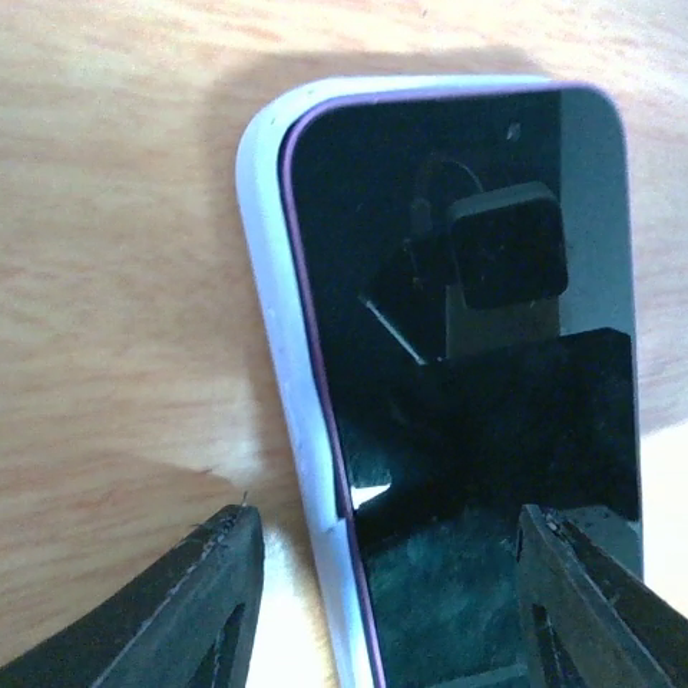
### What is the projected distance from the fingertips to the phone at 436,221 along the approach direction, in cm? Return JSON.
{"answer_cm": 2.4}

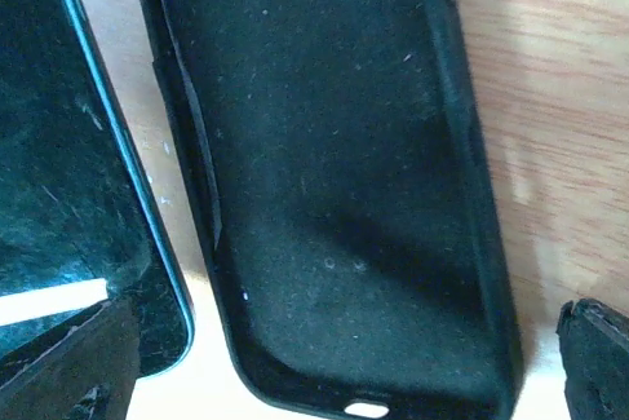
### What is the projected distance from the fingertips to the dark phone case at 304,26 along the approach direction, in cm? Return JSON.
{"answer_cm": 4.3}

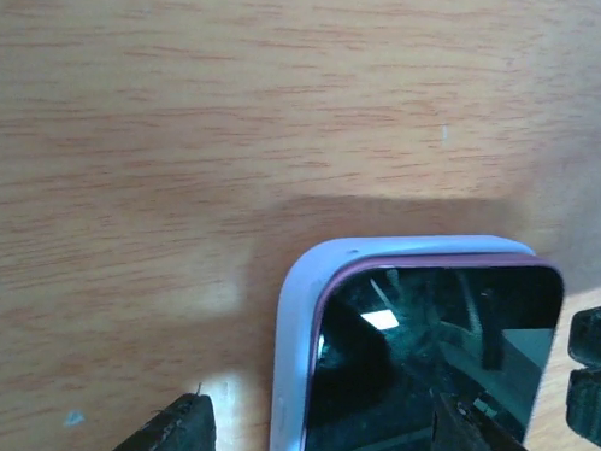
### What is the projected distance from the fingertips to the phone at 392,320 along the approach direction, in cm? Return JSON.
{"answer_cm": 1.2}

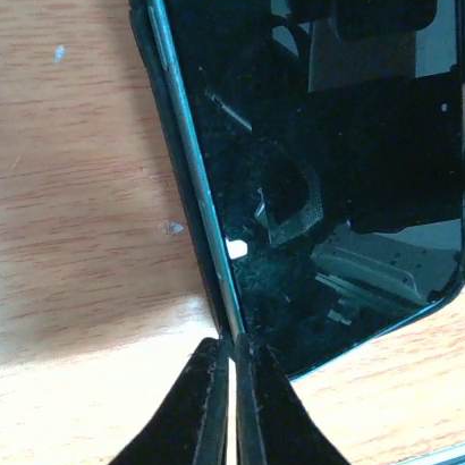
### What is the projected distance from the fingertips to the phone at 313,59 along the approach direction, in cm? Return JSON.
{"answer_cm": 2.8}

